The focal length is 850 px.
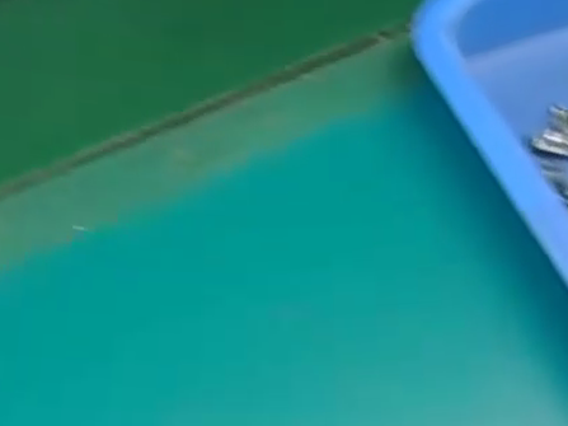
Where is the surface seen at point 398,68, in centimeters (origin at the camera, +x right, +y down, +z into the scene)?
(5.9, -7.4, 43.3)

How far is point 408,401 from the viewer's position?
0.391 metres

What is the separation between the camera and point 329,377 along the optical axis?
394 mm

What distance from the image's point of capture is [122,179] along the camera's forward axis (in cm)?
40.4

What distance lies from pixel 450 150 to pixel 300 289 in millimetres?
99

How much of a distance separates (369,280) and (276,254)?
0.150 ft

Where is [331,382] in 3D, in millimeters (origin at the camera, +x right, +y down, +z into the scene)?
(22, 77, 394)

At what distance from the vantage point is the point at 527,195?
349 millimetres

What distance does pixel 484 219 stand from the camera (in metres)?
0.399

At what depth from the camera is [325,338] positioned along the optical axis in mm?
398

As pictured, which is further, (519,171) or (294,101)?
(294,101)

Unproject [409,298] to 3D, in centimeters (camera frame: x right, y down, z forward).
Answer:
(5.9, 4.0, 40.1)

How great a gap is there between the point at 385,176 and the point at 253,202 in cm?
6.5

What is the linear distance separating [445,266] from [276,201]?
86mm

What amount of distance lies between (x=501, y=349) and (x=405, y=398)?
4.9 centimetres

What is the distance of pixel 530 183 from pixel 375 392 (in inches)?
4.70

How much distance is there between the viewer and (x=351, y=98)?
0.424 meters

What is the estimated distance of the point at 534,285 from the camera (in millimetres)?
388

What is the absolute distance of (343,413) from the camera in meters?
0.390

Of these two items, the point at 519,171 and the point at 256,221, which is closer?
the point at 519,171

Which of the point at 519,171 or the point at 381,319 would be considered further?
the point at 381,319
